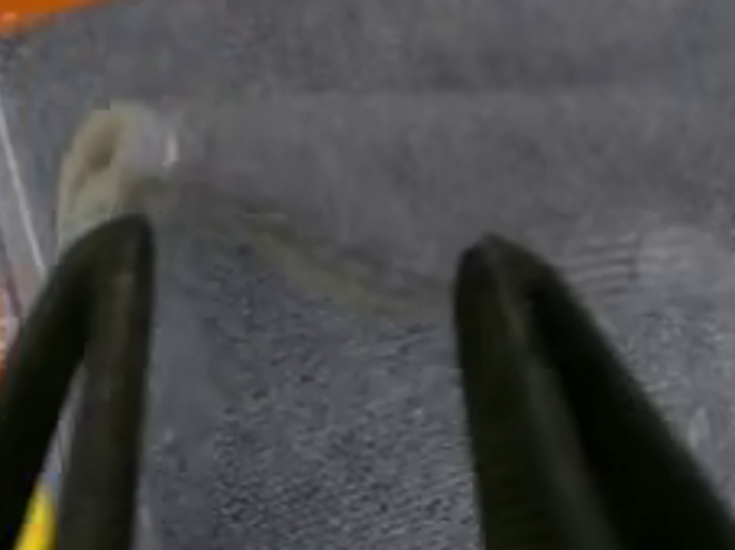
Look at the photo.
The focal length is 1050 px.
Q: distance between the surface at column 623, row 43 and the surface at column 684, row 21? Use a full sentence.
Answer: The Euclidean distance from the surface at column 623, row 43 to the surface at column 684, row 21 measures 0.014 m.
What's the as-the-crow-flies distance from the surface at column 208, row 79 to the surface at column 535, row 66? Use a full sentence.
Answer: The surface at column 535, row 66 lies at a distance from the surface at column 208, row 79 of about 0.065 m.
Length of the straight line joining the surface at column 701, row 88 and the surface at column 435, row 27? Use a full sentence.
Answer: The segment joining the surface at column 701, row 88 and the surface at column 435, row 27 has a length of 0.055 m.
